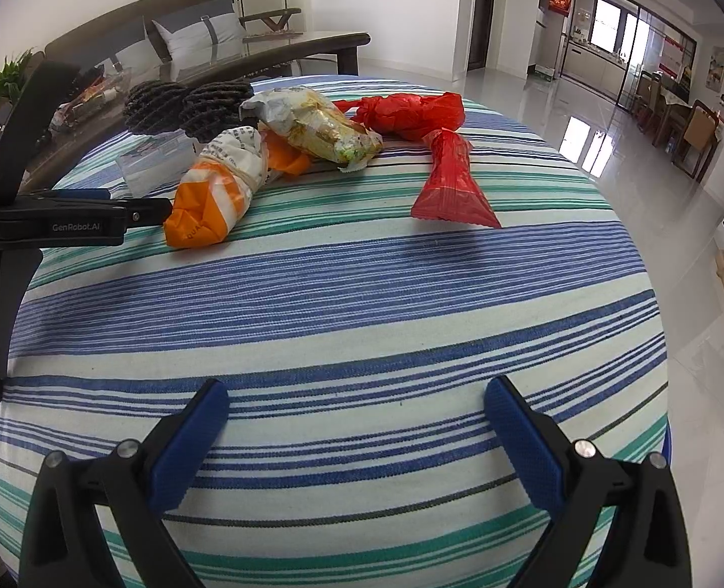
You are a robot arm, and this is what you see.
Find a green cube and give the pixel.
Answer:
no green cube in this image
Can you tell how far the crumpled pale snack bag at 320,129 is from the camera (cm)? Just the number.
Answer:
15.8
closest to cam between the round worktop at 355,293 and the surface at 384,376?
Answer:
surface at 384,376
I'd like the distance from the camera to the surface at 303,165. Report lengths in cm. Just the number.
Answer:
18.3
